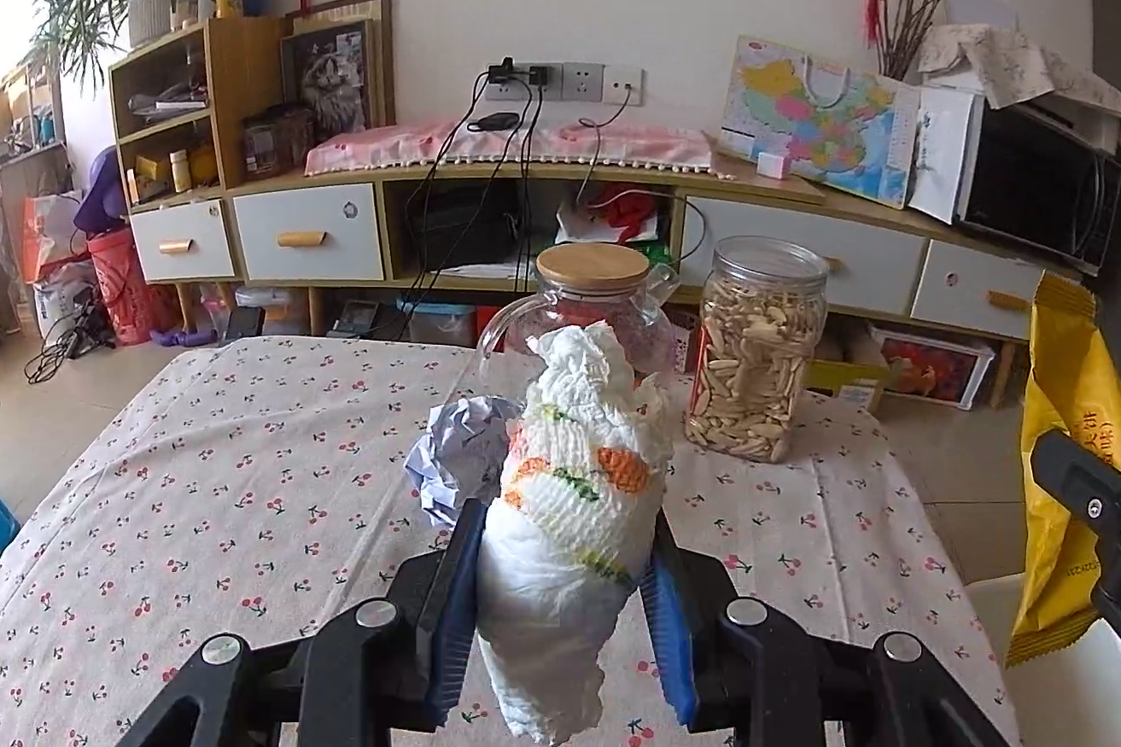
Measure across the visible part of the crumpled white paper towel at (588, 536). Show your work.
Physical span ≈ 3.3 cm
Edges: (487, 511), (651, 552)
Span in the image = √((651 - 487)² + (552 - 511)²) = 169 px
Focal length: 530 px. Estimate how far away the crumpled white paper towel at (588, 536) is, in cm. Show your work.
Distance from the camera = focal length · physical span / span in the image = 530 · 3.3 / 169 = 10.3 cm
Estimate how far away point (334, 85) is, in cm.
102.6
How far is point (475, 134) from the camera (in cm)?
88.9
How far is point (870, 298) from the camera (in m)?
0.877
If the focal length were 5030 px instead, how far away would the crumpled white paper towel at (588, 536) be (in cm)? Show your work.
Distance from the camera = focal length · physical span / span in the image = 5030 · 3.3 / 169 = 98.2 cm
